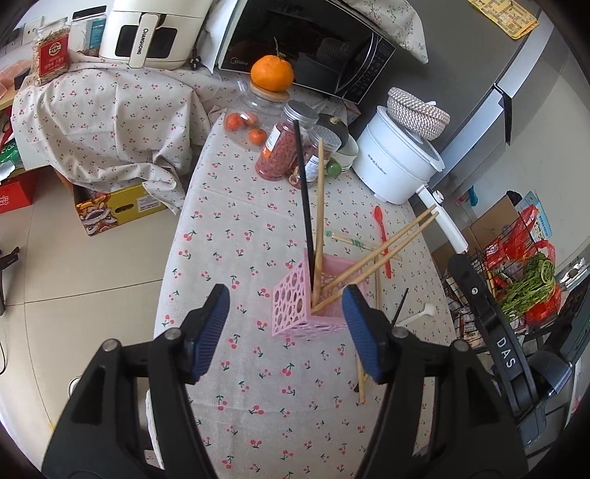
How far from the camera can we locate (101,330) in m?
0.374

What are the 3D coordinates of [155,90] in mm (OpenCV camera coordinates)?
(-265, -288, 341)

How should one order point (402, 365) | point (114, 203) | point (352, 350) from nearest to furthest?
point (402, 365) < point (352, 350) < point (114, 203)

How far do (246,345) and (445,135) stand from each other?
0.766m

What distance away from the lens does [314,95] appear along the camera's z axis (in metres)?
0.580

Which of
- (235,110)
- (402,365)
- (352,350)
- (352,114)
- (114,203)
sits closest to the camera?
(402,365)

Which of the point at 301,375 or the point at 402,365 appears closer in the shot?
the point at 402,365

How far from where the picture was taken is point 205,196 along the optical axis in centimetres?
33.2

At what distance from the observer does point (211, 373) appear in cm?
20.3

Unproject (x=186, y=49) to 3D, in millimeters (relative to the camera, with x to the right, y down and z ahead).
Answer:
(-221, -410, 349)

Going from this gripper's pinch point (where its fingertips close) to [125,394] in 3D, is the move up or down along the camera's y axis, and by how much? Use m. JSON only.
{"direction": "down", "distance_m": 0.020}

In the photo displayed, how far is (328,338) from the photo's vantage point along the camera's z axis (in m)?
0.285

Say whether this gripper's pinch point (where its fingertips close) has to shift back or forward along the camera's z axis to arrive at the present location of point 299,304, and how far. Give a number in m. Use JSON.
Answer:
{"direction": "forward", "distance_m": 0.079}

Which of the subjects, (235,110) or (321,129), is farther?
(235,110)

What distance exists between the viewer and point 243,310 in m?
0.264

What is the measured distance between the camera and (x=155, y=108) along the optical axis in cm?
36.4

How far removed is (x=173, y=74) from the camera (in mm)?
355

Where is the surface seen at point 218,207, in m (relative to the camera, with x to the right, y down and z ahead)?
(-0.100, -0.037, 0.331)

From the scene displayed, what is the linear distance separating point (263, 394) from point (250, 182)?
329 millimetres

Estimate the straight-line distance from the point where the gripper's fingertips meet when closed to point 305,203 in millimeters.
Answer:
78

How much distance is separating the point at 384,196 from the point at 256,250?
1.248ft

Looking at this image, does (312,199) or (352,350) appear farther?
(312,199)

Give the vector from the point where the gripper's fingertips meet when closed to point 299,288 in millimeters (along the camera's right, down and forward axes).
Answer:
(14, 21, 86)

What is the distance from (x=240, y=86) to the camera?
1.384 feet

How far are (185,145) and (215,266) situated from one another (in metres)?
0.352

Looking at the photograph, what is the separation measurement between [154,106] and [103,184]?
0.235 m

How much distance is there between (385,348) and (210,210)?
0.300 metres
